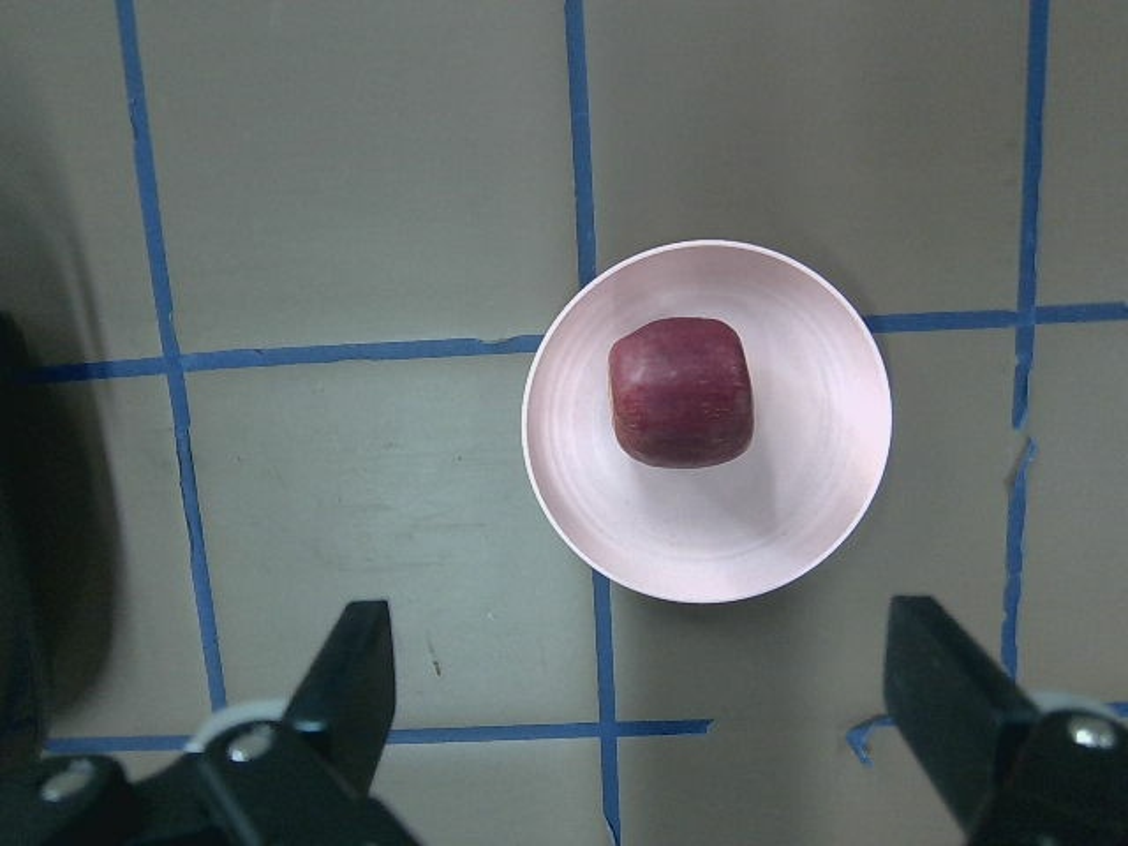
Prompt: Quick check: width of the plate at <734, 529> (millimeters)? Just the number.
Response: 196

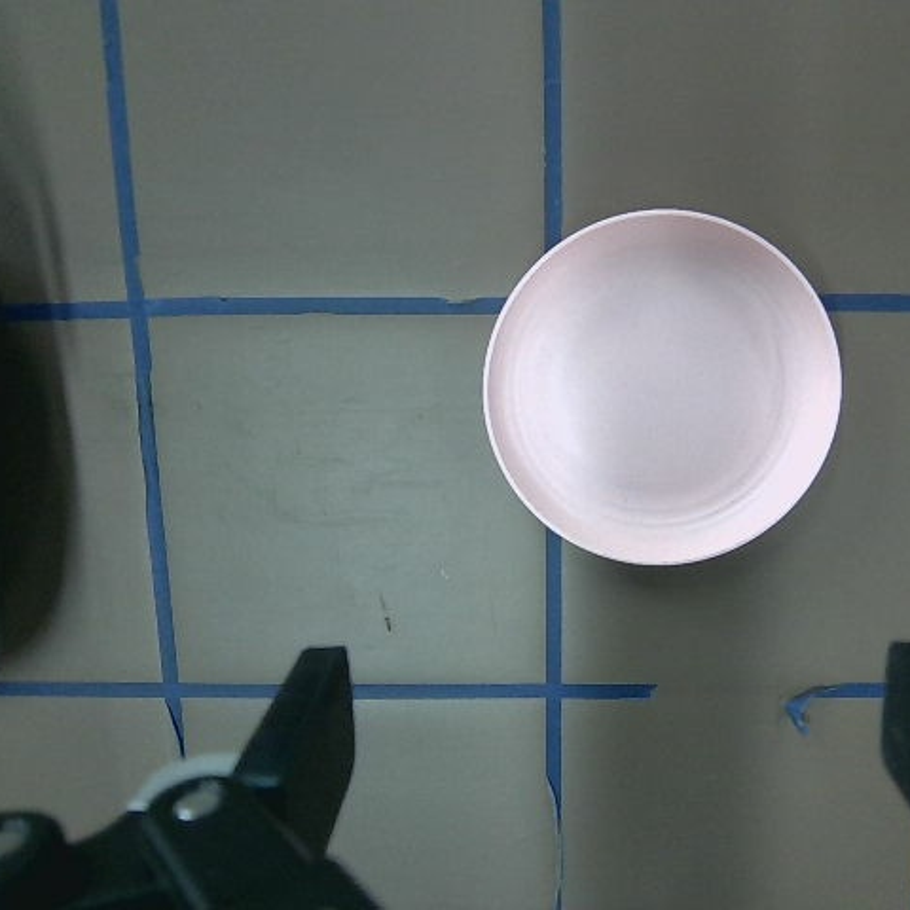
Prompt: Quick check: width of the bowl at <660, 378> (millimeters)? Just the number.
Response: 196

